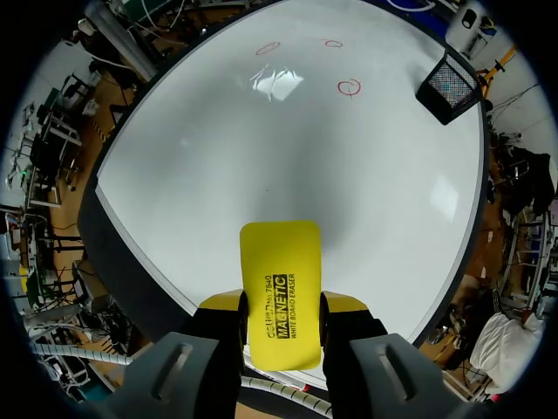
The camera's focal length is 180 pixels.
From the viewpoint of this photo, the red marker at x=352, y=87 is twenty centimetres away.
